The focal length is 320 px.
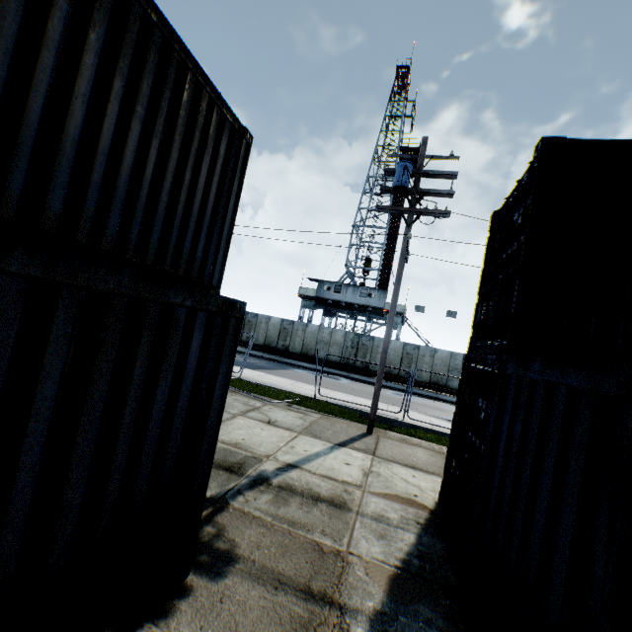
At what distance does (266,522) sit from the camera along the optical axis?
4.56 metres

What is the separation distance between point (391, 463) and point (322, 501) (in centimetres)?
302

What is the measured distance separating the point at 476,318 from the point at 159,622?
659 cm

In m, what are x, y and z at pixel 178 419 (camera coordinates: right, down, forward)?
(-1.25, 0.94, 2.87)

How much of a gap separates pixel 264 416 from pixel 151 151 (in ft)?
25.4

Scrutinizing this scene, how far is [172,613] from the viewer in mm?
2951

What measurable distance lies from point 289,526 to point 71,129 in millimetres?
5395

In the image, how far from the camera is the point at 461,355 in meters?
24.8

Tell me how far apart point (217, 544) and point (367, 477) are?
3723mm

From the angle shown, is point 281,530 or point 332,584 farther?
point 281,530

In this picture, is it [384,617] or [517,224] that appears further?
[517,224]

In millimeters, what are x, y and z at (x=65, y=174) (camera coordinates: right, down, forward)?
(-2333, -1321, 2945)

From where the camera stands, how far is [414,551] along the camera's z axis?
4.59 m

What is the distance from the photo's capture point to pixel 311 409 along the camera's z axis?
38.9 ft

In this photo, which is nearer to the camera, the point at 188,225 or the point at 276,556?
the point at 276,556

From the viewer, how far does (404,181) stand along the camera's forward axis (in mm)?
9969

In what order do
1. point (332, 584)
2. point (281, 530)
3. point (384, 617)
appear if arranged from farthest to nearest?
1. point (281, 530)
2. point (332, 584)
3. point (384, 617)

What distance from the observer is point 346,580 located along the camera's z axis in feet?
12.4

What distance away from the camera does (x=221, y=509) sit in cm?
467

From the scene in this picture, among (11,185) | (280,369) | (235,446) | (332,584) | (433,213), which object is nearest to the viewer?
(11,185)

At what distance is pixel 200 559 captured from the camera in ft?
12.0

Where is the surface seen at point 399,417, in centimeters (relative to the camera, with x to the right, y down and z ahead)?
(352, 427, 1333)

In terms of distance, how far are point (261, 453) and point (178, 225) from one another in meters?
4.99
